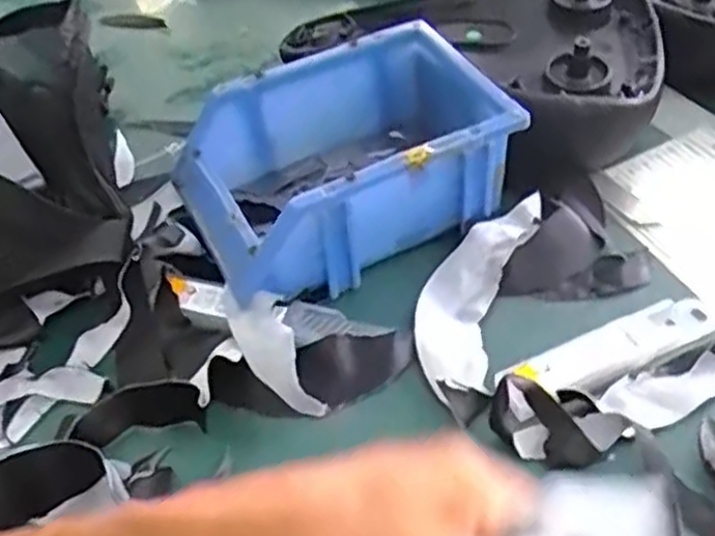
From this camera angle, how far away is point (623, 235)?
0.457m

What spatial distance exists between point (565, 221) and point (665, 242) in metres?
0.063

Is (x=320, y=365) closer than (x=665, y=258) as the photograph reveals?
Yes

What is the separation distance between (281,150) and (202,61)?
0.199 metres

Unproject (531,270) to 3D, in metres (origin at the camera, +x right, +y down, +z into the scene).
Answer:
(0.097, 0.001, 0.439)

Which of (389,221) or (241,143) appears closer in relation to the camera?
(389,221)

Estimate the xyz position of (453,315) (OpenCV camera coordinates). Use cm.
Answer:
(5.3, 2.6, 43.2)

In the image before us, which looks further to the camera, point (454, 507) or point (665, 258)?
point (665, 258)

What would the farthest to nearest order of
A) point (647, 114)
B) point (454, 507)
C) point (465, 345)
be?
point (647, 114)
point (465, 345)
point (454, 507)

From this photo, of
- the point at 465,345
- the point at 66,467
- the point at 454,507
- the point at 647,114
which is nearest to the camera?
the point at 454,507

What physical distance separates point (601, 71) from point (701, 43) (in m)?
0.094

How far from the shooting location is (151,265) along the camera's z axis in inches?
17.64

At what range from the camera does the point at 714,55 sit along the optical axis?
20.63 inches

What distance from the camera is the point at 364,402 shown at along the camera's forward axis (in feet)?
1.321

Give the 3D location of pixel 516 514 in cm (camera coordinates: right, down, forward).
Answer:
(5.3, 8.1, 26.0)

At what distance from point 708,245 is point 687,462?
0.497 ft

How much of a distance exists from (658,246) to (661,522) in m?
0.233

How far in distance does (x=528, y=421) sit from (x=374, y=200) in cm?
13.7

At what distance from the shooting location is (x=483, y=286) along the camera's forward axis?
436mm

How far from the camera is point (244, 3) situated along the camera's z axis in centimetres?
74.3

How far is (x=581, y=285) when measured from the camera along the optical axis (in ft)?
1.443

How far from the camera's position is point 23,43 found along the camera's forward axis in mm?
627

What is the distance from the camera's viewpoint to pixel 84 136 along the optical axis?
45.8cm
